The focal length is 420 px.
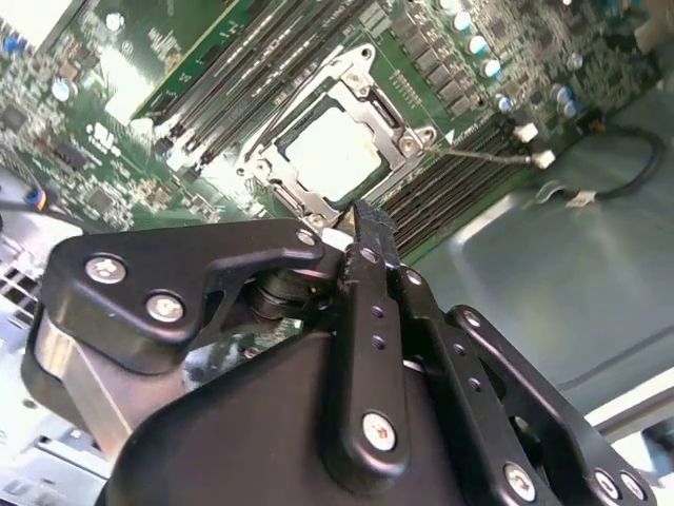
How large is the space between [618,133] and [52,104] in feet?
0.994

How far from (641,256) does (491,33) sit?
130mm

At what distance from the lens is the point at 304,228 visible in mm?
116

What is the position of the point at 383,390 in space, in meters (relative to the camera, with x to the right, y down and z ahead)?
(0.008, 0.024, 0.070)

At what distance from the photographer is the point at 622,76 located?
8.90 inches

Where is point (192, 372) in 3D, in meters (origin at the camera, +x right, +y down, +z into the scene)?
(-0.115, 0.097, 0.334)

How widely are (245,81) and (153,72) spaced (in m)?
0.048

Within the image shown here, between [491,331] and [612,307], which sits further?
[612,307]

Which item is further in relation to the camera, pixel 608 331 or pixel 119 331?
pixel 608 331

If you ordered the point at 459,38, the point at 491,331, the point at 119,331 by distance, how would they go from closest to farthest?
the point at 119,331 < the point at 491,331 < the point at 459,38

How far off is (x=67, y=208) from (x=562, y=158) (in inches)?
11.61

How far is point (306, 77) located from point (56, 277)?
0.595 ft

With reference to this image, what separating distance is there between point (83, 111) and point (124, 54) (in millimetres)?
39

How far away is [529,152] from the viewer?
23.0 centimetres

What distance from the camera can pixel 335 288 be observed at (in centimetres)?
11.1

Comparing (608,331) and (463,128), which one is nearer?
(608,331)

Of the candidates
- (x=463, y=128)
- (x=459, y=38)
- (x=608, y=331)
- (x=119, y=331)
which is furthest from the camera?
(x=463, y=128)

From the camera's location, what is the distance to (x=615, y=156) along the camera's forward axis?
21.6 centimetres

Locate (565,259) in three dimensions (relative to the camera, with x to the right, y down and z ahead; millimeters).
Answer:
(110, 4, 199)

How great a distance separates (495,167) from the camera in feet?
0.808

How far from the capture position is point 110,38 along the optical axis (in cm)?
20.5

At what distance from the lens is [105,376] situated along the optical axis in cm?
6.5

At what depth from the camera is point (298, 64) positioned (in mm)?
214
